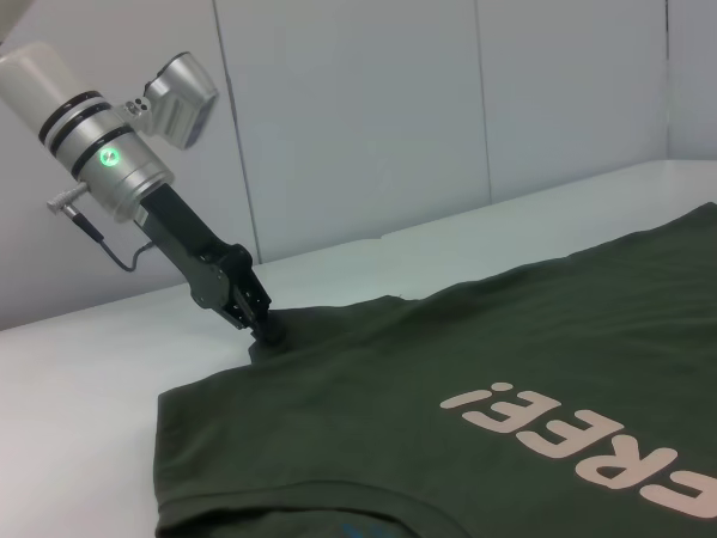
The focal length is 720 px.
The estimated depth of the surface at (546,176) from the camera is 116.6 cm.
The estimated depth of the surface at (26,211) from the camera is 80.6 cm.
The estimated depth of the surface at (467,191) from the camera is 109.4 cm.
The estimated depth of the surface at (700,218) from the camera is 81.1 cm.
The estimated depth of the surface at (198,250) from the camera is 58.3 cm.
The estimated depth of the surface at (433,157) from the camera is 105.5 cm.
